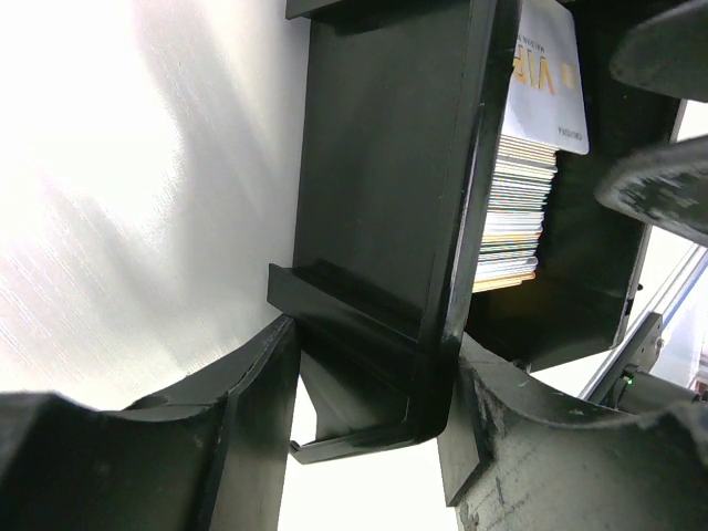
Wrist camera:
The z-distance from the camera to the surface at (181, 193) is 5 inches.
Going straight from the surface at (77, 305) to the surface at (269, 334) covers 2 inches.
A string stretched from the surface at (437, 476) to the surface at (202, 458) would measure 9 inches.
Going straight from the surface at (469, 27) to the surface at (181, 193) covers 3 inches.
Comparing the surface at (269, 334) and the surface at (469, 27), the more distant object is the surface at (269, 334).
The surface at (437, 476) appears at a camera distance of 10 inches.
